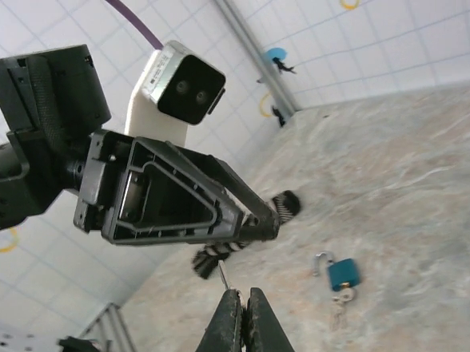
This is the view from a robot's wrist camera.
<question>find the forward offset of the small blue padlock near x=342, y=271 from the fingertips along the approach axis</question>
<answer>248mm</answer>
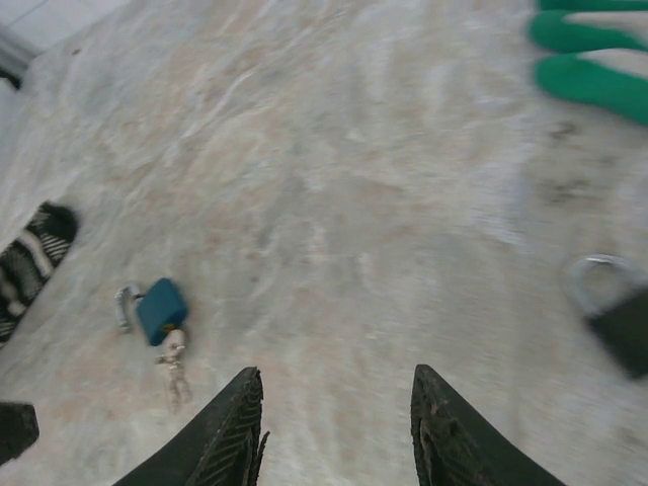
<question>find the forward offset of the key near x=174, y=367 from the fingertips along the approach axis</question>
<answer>137mm</answer>
